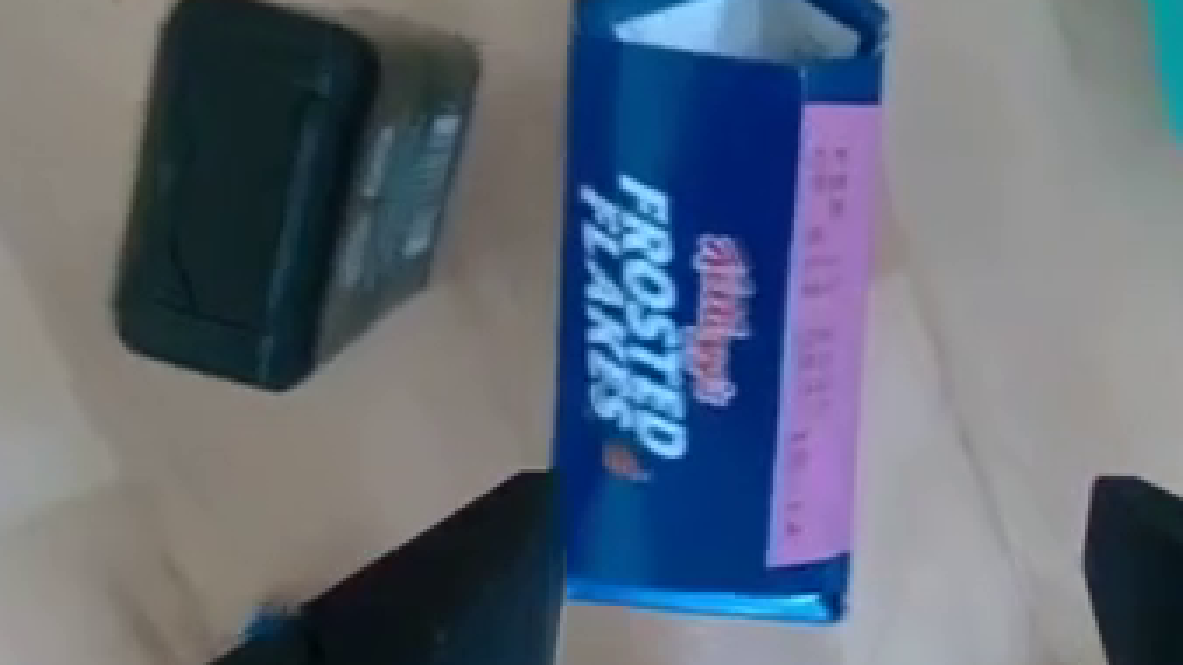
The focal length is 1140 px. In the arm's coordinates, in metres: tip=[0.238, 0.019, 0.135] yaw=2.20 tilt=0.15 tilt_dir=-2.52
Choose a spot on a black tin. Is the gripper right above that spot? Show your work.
Black tin: at (281, 183)
Going straight down, the gripper lands at: (821, 448)
Offset right in the picture ≈ -0.077 m
Offset up in the picture ≈ 0.026 m
Picture right, in the arm's axes = (cos(yaw), sin(yaw)) = (cos(2.20), sin(2.20)) = (-0.589, 0.808)
Picture up, in the arm's axes = (-sin(yaw), cos(yaw)) = (-0.808, -0.589)
Move = offset right × picture right + offset up × picture up = -0.077 × (-0.589, 0.808) + 0.026 × (-0.808, -0.589) = (0.024, -0.078) m
Goal = tip + move = (0.238, 0.019) + (0.024, -0.078) = (0.262, -0.059) m
Distance to move = √(0.024² + (-0.078)²) = 0.082 m
Lined up (within 0.02 m)? 0.082 ≥ 0.02, so no
